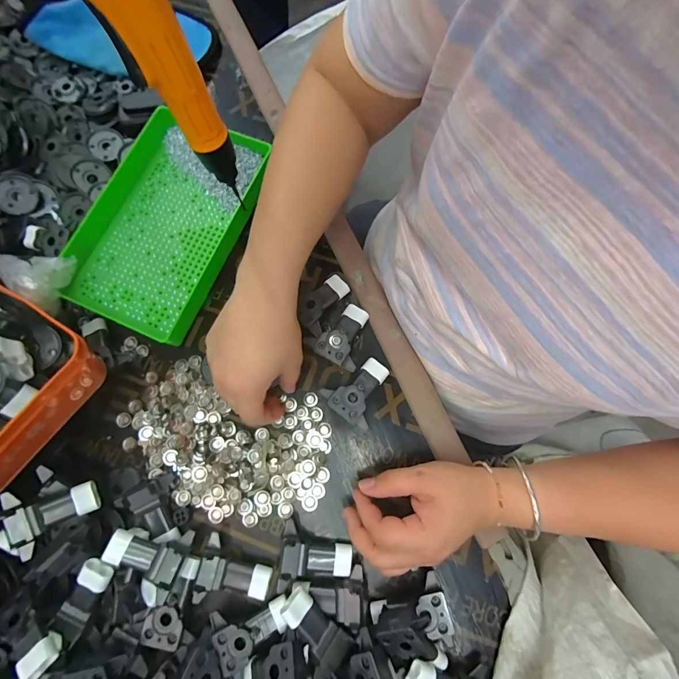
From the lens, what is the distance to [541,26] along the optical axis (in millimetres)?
176

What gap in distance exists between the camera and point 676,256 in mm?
173

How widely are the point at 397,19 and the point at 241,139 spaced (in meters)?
0.213

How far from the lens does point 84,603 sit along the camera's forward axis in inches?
11.87

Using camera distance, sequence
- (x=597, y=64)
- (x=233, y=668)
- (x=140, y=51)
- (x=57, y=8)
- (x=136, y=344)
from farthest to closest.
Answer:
(x=57, y=8) → (x=136, y=344) → (x=233, y=668) → (x=140, y=51) → (x=597, y=64)

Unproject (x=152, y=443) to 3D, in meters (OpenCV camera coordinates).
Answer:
(-0.187, 0.104, 0.352)

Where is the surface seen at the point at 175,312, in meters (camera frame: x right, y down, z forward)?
(-0.174, -0.028, 0.374)

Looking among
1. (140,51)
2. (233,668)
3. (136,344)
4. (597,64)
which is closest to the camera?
(597,64)

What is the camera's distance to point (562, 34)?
17.2cm

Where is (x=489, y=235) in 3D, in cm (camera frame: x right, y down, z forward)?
(10.2, -7.1, 23.8)

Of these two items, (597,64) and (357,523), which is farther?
(357,523)

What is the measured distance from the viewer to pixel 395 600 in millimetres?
310

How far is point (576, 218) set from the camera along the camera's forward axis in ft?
0.658

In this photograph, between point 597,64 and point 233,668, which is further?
point 233,668

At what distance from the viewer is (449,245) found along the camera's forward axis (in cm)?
27.4

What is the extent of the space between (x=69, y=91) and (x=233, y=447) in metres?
0.502

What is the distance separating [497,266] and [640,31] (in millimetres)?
125

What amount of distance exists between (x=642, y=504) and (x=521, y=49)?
318 millimetres

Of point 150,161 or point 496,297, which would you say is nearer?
point 496,297

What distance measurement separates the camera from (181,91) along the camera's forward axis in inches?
9.15

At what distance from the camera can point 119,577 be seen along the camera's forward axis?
11.94 inches

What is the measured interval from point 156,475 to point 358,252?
1.010 feet

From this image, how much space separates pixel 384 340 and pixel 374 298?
0.047 metres
